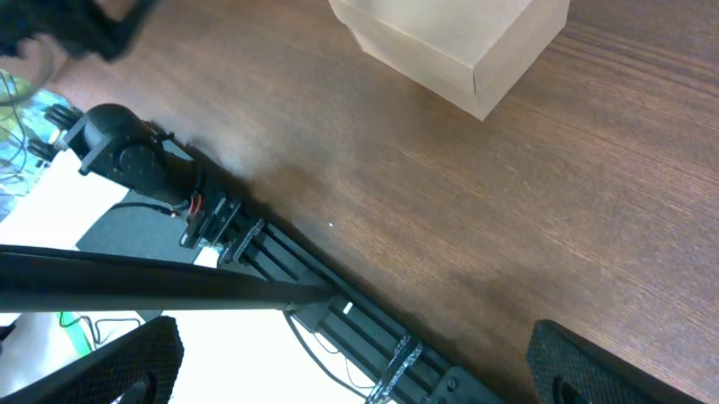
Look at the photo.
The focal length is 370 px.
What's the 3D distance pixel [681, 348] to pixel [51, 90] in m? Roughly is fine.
1.09 m
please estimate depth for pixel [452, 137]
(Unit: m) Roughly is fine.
0.40 m
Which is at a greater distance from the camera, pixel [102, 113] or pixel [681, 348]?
pixel [102, 113]
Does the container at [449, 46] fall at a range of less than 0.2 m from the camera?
no
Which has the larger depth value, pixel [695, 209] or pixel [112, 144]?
pixel [112, 144]
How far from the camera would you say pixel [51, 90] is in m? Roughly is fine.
0.77 m
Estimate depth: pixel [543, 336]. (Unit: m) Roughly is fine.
0.09 m
